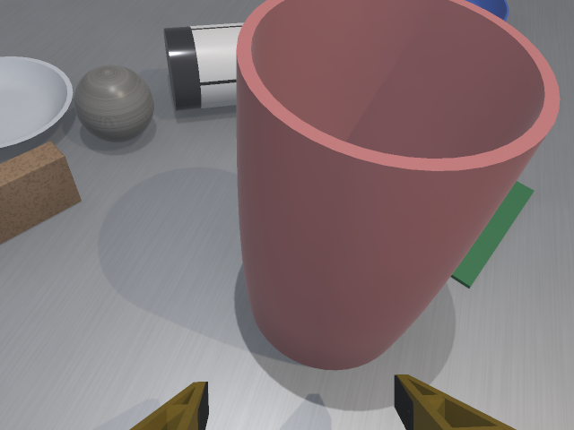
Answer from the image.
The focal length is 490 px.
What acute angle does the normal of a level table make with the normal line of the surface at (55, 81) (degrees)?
48

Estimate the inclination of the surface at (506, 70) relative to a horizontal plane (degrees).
90

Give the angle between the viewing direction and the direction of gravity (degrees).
39

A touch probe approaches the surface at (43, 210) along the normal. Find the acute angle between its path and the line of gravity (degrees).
90

